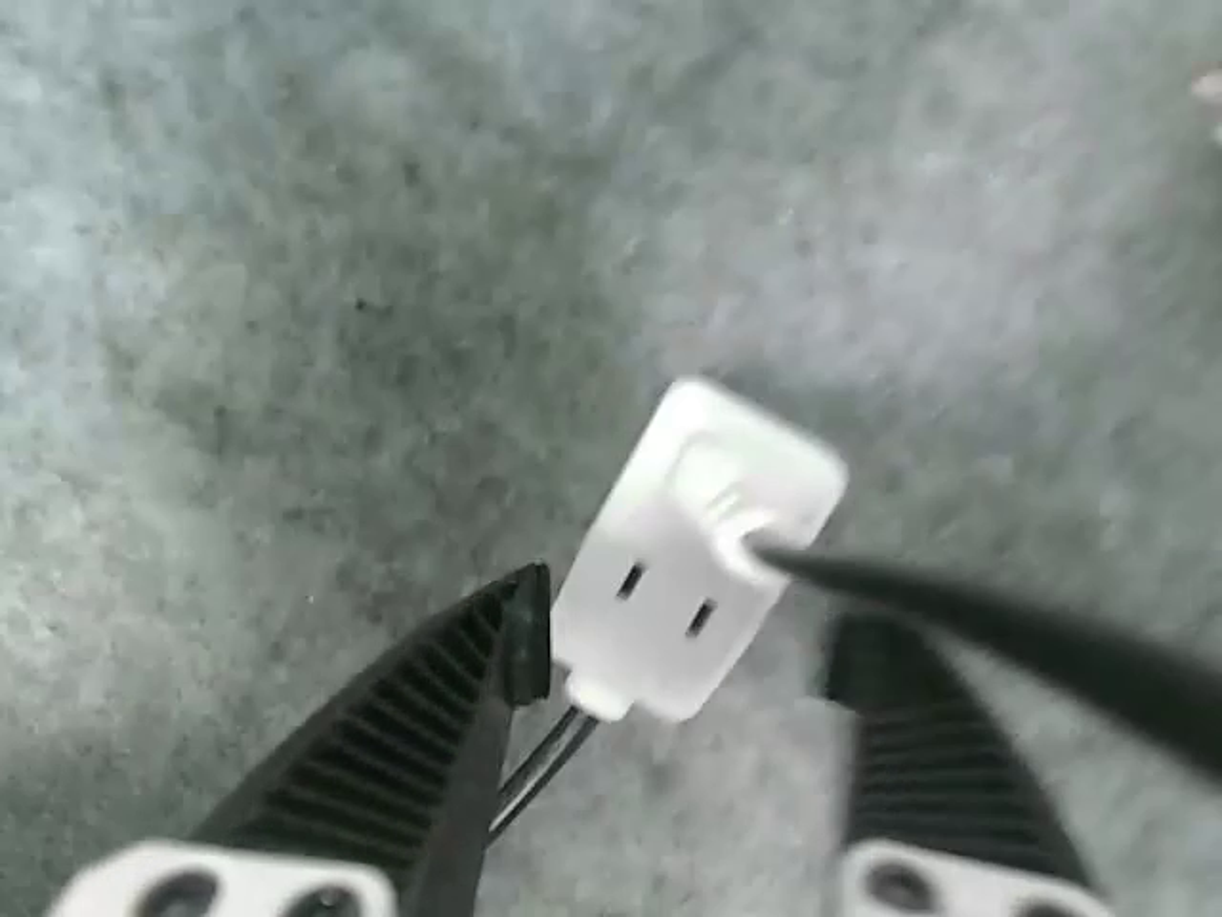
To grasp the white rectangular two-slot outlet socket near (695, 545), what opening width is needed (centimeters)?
Around 3.3 centimeters.

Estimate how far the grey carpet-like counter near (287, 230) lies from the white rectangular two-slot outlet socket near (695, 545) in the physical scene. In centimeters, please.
Around 8.9 centimeters.

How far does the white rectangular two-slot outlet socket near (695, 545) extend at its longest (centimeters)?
Around 5.9 centimeters.

